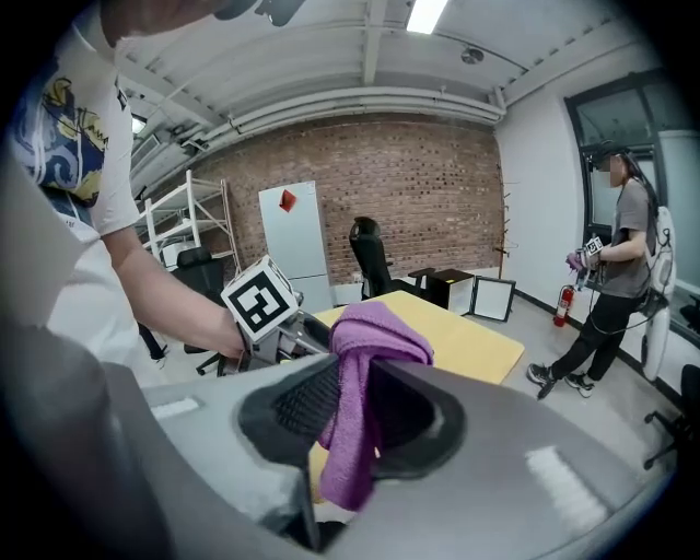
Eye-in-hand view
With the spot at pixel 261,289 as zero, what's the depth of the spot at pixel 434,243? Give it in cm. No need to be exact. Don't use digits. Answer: one hundred eighty centimetres
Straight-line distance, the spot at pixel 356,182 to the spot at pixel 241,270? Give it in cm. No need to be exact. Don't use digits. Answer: one hundred eighty-two centimetres
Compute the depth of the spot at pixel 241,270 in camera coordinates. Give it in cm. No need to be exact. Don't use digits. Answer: one hundred ninety-three centimetres
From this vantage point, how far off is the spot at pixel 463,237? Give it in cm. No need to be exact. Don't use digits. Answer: one hundred ninety-three centimetres
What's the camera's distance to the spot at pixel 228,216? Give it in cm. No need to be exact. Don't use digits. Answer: one hundred seventy-one centimetres
